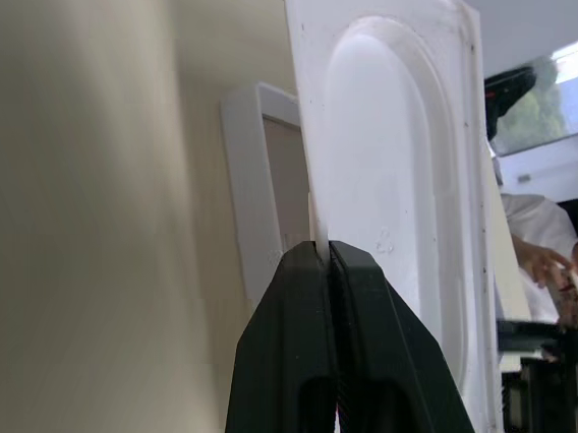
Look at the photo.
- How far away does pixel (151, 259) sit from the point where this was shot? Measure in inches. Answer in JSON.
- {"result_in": 5.0}
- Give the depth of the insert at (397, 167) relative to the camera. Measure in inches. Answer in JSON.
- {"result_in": 6.1}
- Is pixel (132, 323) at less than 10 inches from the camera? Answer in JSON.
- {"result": true}
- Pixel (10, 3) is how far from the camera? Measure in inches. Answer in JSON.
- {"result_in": 4.3}
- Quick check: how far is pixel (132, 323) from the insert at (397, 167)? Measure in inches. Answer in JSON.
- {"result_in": 4.2}
